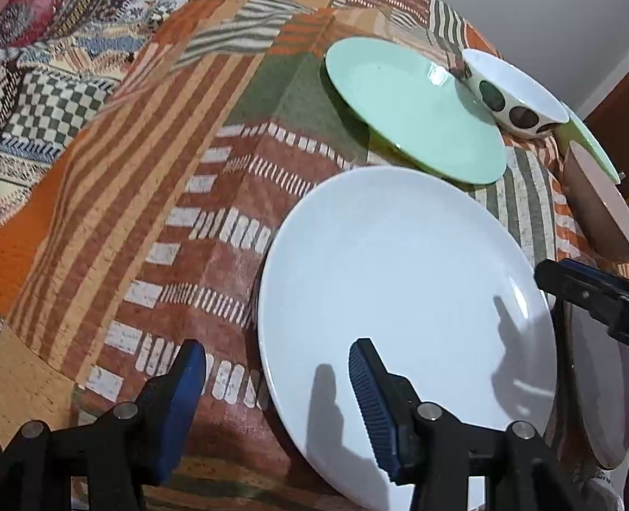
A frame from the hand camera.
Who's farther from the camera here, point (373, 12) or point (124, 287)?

point (373, 12)

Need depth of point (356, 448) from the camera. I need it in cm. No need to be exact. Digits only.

12

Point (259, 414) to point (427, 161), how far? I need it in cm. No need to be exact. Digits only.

19

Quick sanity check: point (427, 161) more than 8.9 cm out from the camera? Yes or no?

Yes

